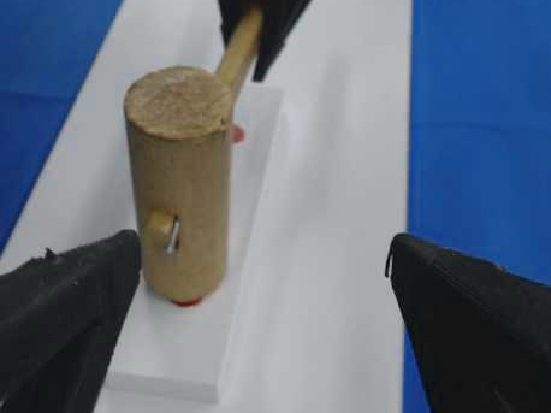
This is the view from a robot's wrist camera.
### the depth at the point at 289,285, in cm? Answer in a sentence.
The point at 289,285 lies at roughly 41.1 cm from the camera.

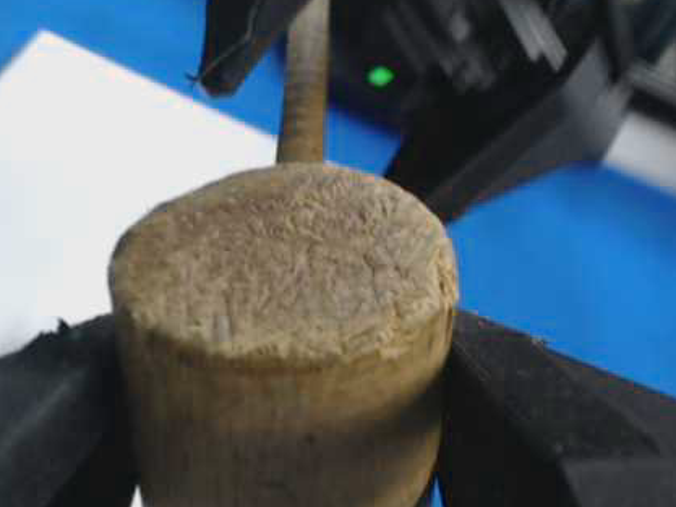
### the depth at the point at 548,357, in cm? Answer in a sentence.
The point at 548,357 lies at roughly 12.8 cm from the camera.

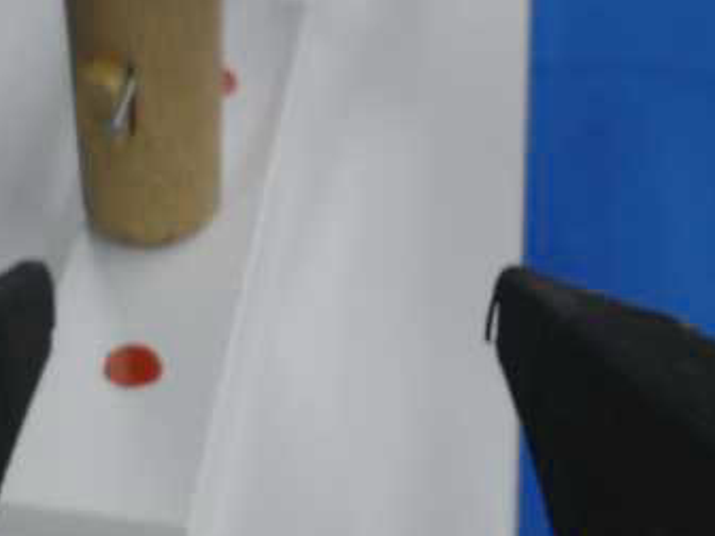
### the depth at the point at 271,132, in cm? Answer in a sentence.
The point at 271,132 lies at roughly 43.9 cm from the camera.

